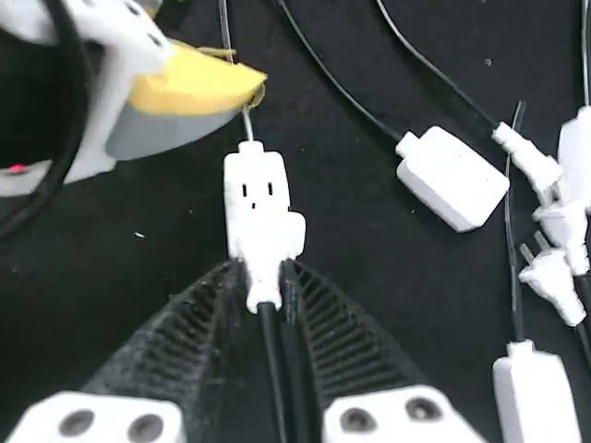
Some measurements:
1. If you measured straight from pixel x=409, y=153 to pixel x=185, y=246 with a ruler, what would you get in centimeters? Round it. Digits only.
12
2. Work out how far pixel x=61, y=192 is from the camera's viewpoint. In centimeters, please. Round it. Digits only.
20
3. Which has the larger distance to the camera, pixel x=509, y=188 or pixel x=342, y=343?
pixel x=509, y=188
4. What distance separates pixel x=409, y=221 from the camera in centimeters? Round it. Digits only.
22
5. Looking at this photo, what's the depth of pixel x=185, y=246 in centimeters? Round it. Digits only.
20
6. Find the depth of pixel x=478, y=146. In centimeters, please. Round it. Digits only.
23
